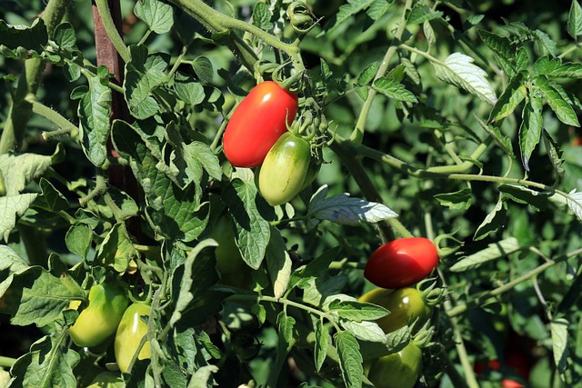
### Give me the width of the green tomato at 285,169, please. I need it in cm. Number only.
3.0

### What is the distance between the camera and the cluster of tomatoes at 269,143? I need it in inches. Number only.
32.4

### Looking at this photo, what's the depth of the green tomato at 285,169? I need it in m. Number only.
0.791

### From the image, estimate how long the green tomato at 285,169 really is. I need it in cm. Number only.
4.9

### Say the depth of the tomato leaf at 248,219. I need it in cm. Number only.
82.5

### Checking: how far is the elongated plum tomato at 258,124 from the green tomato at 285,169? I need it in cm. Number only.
4.1

